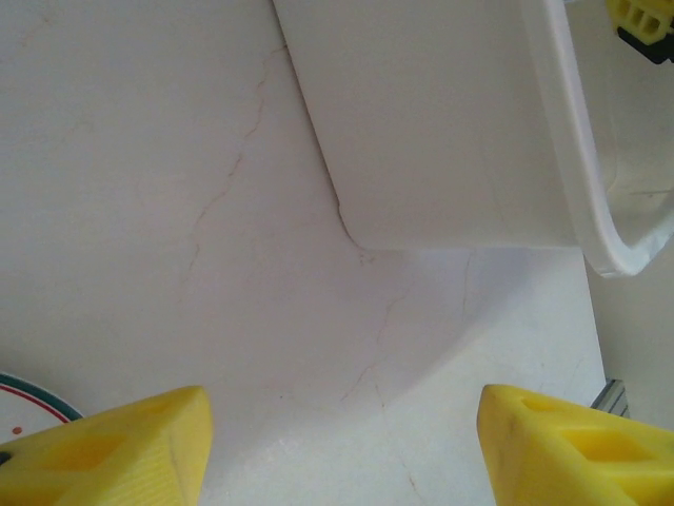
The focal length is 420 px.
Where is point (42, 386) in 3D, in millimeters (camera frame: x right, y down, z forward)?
(-136, 62, 189)

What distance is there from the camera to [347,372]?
0.30 meters

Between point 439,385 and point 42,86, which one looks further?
point 439,385

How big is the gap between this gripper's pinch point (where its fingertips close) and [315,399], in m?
0.20

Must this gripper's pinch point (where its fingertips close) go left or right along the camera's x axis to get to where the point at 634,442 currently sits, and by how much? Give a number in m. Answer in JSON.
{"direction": "right", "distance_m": 0.046}

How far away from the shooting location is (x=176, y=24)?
0.24m

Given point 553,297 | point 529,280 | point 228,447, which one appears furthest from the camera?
point 553,297

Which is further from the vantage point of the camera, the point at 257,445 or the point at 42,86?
the point at 257,445

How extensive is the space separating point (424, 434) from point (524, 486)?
306 millimetres

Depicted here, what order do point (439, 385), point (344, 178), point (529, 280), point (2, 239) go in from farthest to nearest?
1. point (529, 280)
2. point (439, 385)
3. point (344, 178)
4. point (2, 239)

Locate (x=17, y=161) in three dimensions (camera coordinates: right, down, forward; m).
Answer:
(-0.149, -0.042, 0.190)

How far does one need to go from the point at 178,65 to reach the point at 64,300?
0.14 metres

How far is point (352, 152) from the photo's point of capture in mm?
276

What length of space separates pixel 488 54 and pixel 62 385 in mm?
249

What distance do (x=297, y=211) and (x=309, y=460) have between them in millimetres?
169

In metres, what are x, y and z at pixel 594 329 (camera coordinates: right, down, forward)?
(0.377, 0.113, 0.603)

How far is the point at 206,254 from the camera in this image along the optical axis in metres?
0.24

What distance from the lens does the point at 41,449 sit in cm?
6.5

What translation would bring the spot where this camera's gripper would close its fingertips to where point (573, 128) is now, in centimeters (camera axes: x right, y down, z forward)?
(9.2, -8.4, 6.9)

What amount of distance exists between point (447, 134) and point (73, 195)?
0.19 meters

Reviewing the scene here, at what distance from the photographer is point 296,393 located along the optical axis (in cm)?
27.6

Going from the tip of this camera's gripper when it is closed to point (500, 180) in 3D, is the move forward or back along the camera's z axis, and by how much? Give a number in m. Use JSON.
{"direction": "forward", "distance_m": 0.108}

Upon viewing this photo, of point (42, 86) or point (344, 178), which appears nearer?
point (42, 86)

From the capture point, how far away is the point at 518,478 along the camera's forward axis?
0.245 ft

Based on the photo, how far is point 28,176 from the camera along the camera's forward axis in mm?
192

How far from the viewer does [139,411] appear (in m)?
0.08

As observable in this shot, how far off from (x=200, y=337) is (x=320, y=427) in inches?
4.29
